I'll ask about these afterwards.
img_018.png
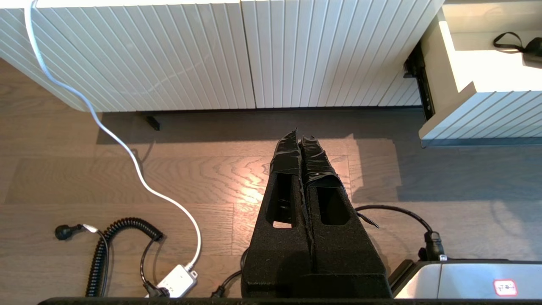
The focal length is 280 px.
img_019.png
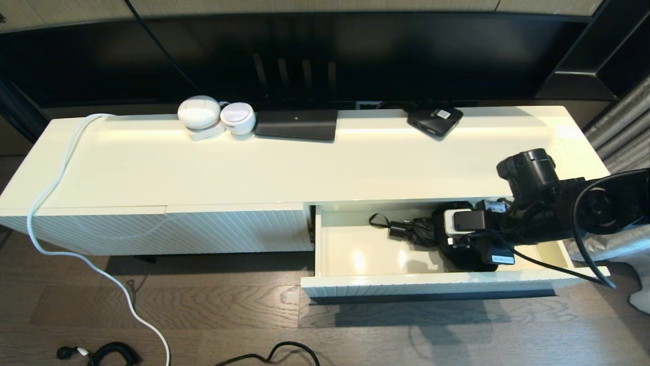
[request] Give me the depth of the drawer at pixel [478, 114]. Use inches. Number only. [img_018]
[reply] 16.0
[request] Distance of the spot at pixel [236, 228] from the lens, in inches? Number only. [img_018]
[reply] 28.7
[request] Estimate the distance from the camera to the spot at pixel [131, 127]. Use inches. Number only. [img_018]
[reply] 33.3
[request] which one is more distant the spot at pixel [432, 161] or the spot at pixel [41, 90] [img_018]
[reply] spot at pixel [41, 90]
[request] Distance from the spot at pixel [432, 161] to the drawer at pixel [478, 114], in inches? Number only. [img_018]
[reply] 15.3
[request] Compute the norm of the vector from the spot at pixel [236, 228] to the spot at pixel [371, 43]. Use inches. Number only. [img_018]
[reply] 21.0
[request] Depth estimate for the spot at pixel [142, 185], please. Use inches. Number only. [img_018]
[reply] 30.7
